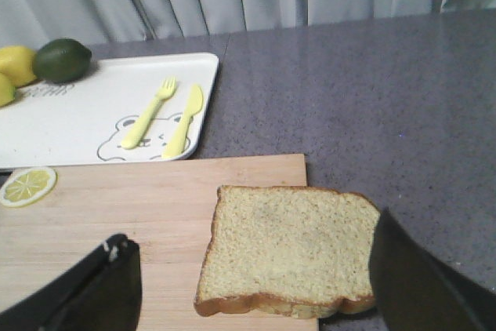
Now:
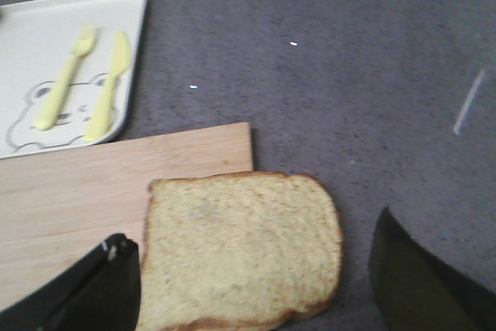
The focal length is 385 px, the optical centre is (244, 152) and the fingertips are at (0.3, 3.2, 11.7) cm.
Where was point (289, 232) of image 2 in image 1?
[342, 236]
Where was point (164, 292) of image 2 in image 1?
[227, 269]
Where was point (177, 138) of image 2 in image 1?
[241, 161]
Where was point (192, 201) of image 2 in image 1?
[255, 204]
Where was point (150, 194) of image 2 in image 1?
[218, 195]
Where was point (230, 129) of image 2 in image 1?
[288, 157]
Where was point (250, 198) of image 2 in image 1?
[306, 206]
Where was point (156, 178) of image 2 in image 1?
[223, 184]
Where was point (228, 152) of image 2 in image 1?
[285, 175]
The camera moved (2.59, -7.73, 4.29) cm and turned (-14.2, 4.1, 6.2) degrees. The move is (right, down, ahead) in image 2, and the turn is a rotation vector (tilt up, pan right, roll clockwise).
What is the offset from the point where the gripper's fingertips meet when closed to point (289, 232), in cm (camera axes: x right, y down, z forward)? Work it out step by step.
In image 1: (342, 236)
Lens distortion: small
With the camera's turn undone = (342, 236) rotated by (14.2, -4.1, -6.2) degrees = (315, 130)
Parallax in y = 130 - 232 = -102 px
Pixels from centre = 130 - 152 = -22 px
Depth = (focal length * move down - pixels from centre * move ahead) / parallax = (385 * (-7.73) - (-22) * 4.29) / (-102) = (-2976.05 - (-94.38)) / (-102) = -2881.67 / (-102) = 28.3 cm
Right of the camera = (x - centre x) * depth / focal length = (289 - 244) * 28.3 / 385 = 3.3 cm
Down from the camera = (y - centre y) * depth / focal length = (232 - 152) * 28.3 / 385 = 5.9 cm
From the fingertips = (right, down, depth) - fingertips = (3.3, 5.9, 28.3) - (0.3, 3.2, 11.7) = (3.0, 2.7, 16.6) cm
Between the fingers? no
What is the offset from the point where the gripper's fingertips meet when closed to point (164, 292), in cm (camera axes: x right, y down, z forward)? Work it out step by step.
In image 1: (227, 269)
Lens distortion: small
With the camera's turn undone = (227, 269) rotated by (14.2, -4.1, -6.2) degrees = (208, 173)
Parallax in y = 173 - 292 = -119 px
Pixels from centre = 173 - 152 = 21 px
Depth = (focal length * move down - pixels from centre * move ahead) / parallax = (385 * (-7.73) - 21 * 4.29) / (-119) = (-2976.05 - 90.09) / (-119) = -3066.14 / (-119) = 25.8 cm
Right of the camera = (x - centre x) * depth / focal length = (164 - 244) * 25.8 / 385 = -5.4 cm
Down from the camera = (y - centre y) * depth / focal length = (292 - 152) * 25.8 / 385 = 9.4 cm
From the fingertips = (right, down, depth) - fingertips = (-5.4, 9.4, 25.8) - (0.3, 3.2, 11.7) = (-5.7, 6.2, 14.1) cm
Between the fingers? no
